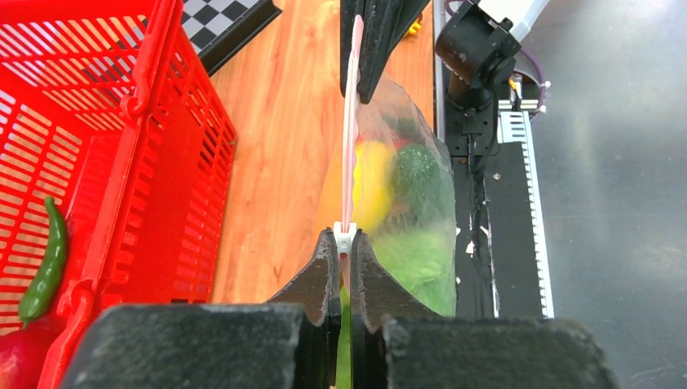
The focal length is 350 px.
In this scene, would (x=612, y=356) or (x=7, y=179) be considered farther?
(x=7, y=179)

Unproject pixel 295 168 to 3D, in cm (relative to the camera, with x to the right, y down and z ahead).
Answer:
(-8.0, -4.3, 51.1)

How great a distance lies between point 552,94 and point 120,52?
56.6 cm

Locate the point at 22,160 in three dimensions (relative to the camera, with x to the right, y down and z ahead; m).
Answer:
(-0.436, -0.049, 0.461)

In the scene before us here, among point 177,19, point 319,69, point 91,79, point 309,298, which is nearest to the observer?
point 309,298

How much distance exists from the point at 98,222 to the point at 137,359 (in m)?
0.275

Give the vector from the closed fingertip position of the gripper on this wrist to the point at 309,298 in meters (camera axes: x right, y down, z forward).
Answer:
(-0.008, 0.006, -0.069)

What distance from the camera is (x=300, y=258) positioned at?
1.527 ft

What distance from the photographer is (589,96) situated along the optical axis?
494mm

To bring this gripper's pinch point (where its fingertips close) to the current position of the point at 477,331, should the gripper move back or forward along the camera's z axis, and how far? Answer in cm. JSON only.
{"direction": "back", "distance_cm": 11.6}

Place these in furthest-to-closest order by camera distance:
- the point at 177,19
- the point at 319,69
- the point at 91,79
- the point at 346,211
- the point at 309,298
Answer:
the point at 319,69 > the point at 91,79 > the point at 177,19 > the point at 346,211 > the point at 309,298

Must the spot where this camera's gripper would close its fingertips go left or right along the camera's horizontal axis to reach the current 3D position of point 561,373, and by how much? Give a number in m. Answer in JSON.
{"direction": "right", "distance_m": 0.020}

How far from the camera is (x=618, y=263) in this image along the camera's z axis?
16.37 inches

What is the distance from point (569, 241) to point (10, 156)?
72.3cm

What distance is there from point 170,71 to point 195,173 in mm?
115

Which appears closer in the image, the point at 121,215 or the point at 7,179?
the point at 121,215

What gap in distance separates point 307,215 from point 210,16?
1.265 ft

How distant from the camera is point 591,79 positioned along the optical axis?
0.503 m

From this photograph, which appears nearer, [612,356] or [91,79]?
[612,356]

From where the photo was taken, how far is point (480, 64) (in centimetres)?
38.4

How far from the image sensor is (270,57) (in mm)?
587

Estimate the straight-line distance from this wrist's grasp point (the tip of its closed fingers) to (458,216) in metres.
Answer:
0.344

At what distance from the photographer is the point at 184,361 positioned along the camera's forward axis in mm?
31

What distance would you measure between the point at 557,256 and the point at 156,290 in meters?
0.449

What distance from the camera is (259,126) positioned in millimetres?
543

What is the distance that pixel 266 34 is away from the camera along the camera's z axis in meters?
0.606

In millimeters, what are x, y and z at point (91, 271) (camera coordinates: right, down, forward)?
(-179, 51, 239)
